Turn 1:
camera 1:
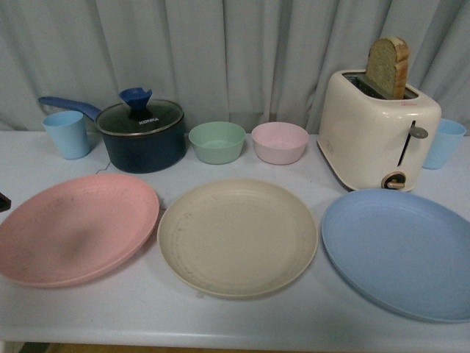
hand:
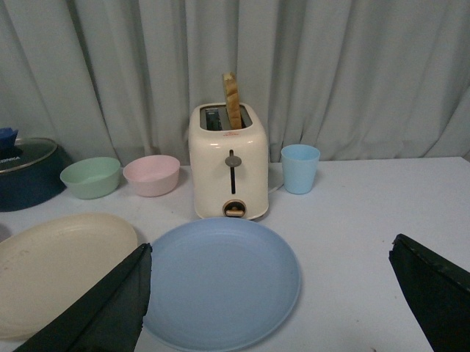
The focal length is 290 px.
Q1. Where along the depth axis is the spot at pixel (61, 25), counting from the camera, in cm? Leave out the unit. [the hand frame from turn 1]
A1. 52.3

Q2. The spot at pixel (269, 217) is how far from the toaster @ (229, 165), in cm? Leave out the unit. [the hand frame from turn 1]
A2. 15.8

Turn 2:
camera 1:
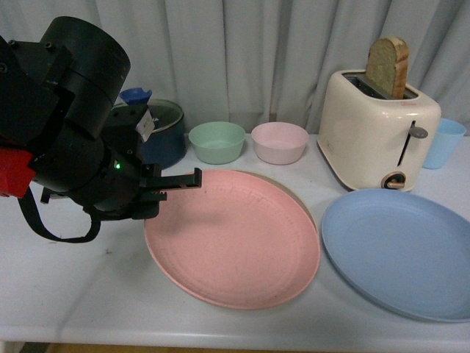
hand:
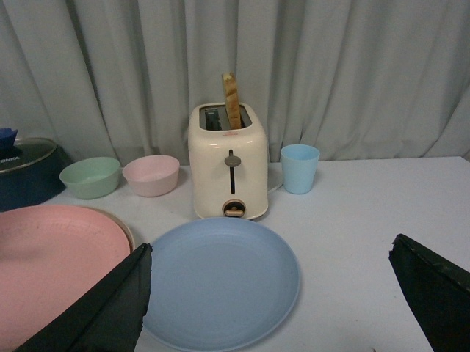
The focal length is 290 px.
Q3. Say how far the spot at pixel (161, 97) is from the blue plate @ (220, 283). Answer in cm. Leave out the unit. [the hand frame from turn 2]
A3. 39.4

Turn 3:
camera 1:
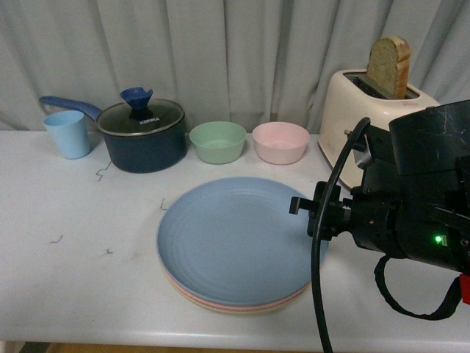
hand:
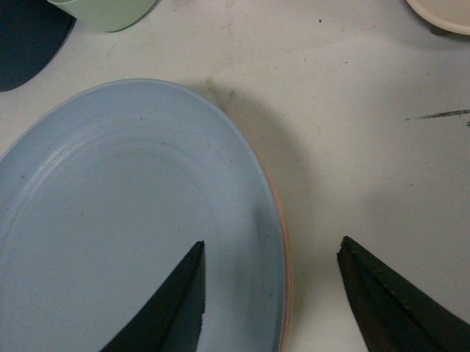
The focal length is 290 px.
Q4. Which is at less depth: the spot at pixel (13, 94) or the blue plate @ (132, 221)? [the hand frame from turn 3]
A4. blue plate @ (132, 221)

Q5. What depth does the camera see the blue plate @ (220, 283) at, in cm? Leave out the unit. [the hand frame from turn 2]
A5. 40.7

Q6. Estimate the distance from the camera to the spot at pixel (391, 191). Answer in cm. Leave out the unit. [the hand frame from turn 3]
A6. 14.8

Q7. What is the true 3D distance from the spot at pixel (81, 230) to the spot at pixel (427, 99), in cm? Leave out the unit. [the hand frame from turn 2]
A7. 74.2

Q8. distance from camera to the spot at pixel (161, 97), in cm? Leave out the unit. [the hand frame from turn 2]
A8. 60.3

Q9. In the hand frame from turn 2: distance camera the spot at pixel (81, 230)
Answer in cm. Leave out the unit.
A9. 49.4

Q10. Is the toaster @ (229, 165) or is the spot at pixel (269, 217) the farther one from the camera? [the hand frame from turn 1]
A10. spot at pixel (269, 217)

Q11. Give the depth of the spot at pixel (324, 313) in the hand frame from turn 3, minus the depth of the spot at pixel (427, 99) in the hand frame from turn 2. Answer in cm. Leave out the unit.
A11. -48.9

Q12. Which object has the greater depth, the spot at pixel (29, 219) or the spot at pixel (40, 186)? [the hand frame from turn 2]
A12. spot at pixel (40, 186)

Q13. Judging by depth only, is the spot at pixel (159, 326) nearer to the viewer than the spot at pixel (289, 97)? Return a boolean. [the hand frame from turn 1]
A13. true

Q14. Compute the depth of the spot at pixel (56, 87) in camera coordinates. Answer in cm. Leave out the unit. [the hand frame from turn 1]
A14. 58.1

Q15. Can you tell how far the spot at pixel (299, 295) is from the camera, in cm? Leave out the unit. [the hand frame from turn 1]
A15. 39.4

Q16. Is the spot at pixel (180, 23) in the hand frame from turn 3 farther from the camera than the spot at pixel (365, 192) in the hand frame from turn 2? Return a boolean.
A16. false

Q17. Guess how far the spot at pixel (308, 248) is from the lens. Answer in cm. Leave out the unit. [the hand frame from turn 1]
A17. 46.8

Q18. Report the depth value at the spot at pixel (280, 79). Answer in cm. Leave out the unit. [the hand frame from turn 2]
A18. 60.4

